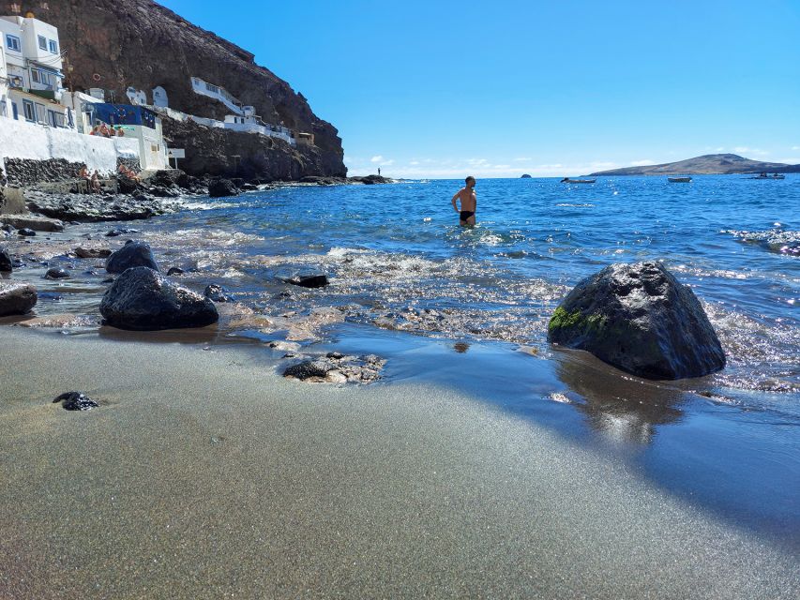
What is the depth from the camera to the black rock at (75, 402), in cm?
295.3
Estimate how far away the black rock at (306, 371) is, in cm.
376.0
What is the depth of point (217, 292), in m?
6.543
